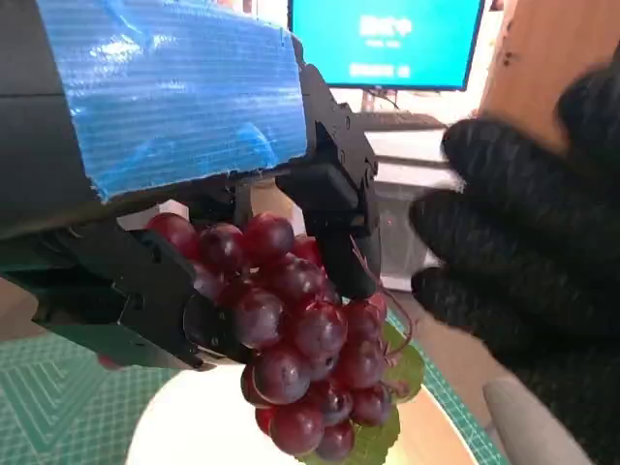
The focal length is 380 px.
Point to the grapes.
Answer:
(301, 339)

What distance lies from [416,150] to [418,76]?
0.277 metres

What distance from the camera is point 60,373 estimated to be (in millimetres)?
372

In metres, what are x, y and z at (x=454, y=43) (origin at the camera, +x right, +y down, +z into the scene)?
(0.442, -0.580, 1.138)

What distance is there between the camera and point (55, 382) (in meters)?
0.362

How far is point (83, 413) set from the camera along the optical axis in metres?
0.335

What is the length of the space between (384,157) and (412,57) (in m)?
0.335

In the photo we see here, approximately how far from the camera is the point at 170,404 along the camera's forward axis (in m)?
0.279

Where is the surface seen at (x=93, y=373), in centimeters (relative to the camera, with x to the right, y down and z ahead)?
(-21.4, 13.8, 37.5)

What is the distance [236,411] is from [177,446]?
0.199ft

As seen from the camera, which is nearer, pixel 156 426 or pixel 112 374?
pixel 156 426

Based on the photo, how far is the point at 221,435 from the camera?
0.312 m

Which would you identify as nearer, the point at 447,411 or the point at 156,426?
the point at 156,426

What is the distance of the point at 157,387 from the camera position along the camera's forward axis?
0.366m

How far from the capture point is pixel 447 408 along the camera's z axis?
36.5 centimetres

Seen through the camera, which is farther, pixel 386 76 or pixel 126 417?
pixel 386 76

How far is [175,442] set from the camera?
0.276m

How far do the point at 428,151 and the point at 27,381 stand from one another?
1.025 m

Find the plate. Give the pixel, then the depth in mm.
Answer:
(195, 426), 298 mm
